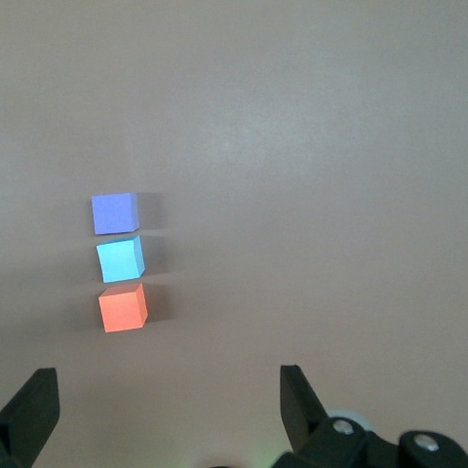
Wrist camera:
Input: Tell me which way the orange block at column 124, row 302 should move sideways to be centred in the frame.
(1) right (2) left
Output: (1) right
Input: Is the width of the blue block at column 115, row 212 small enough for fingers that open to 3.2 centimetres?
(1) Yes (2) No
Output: (2) No
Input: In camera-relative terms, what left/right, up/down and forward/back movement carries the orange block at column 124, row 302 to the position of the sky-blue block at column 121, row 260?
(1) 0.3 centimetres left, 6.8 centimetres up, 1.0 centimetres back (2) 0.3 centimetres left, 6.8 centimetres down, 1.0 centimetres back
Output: (1) 0.3 centimetres left, 6.8 centimetres up, 1.0 centimetres back
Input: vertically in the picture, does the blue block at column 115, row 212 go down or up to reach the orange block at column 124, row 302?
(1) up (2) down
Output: (2) down
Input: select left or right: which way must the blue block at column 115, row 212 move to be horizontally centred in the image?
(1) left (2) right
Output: (2) right
